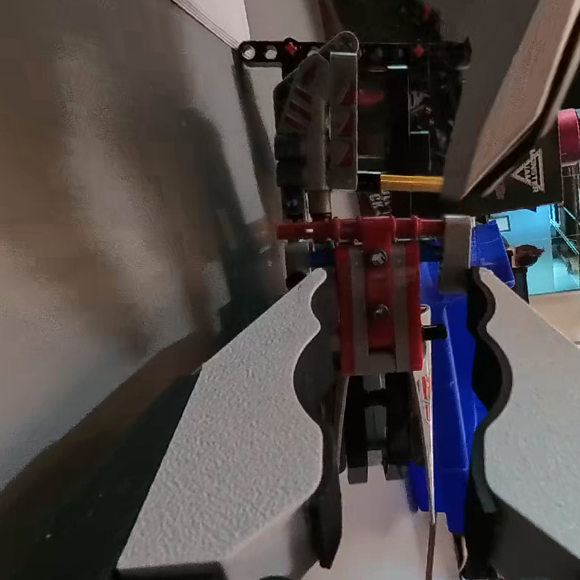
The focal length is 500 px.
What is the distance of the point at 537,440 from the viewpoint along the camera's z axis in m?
0.072

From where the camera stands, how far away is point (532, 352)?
0.090 meters

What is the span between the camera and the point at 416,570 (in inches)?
15.01

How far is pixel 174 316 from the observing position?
5.70 inches

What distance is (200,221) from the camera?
16.4 cm

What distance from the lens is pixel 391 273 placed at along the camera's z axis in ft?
0.470

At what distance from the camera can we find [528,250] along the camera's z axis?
155.99 inches

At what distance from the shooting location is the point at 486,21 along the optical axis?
3.73 inches

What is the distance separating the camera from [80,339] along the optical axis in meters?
0.115
